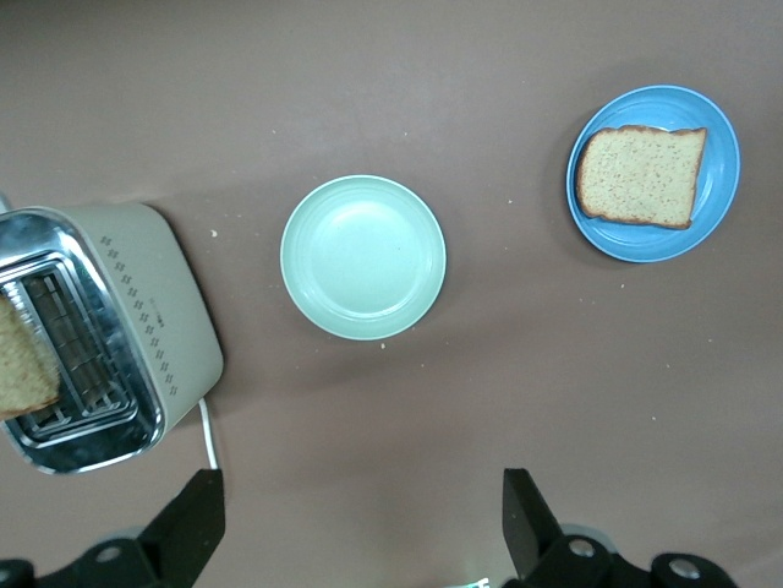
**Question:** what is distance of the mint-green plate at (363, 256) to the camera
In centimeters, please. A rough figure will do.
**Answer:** 58 centimeters.

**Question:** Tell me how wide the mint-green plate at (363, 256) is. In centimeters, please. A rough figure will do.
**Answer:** 20 centimeters.

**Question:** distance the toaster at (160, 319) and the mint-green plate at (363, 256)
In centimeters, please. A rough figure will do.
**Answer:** 24 centimeters.

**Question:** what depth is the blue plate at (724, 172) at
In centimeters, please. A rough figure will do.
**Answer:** 54 centimeters.

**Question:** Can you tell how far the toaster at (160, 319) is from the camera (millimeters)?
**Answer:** 487 millimeters.

